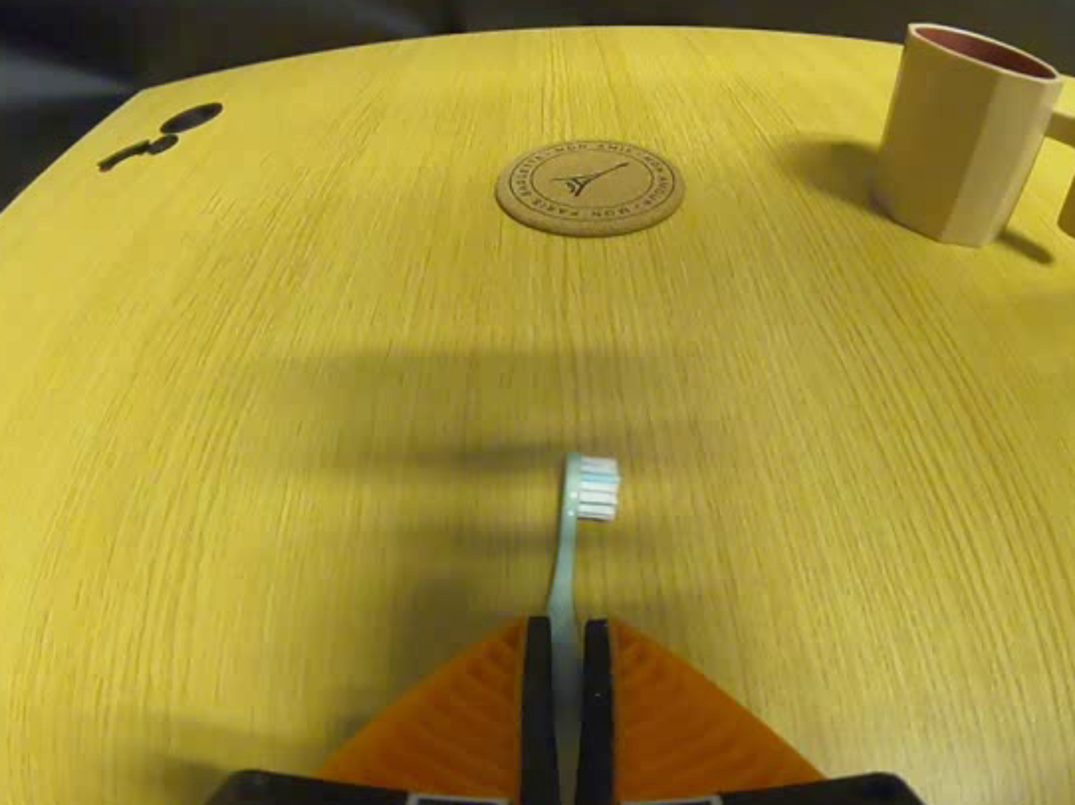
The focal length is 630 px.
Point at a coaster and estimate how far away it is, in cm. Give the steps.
Pixel: (592, 187)
Opposite edges: (496, 189), (683, 189)
Size in the image = 683 - 496 = 187 px
Actual size: about 9.3 cm
Depth = focal length * actual size / size in the image = 630 * 9.3 / 187 = 31.3 cm
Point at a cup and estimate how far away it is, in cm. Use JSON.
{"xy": [968, 163], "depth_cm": 22.9}
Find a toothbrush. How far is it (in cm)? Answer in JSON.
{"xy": [578, 488], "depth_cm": 17.8}
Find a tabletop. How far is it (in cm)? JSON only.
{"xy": [201, 423], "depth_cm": 20.3}
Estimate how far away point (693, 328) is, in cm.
23.5
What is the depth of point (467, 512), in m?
0.181
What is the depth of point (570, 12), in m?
0.469
